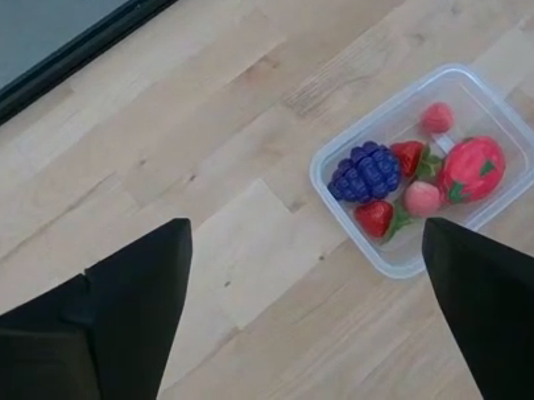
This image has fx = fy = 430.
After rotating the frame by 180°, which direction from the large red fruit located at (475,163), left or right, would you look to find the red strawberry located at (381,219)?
right
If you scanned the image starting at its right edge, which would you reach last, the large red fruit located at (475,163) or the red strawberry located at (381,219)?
the red strawberry
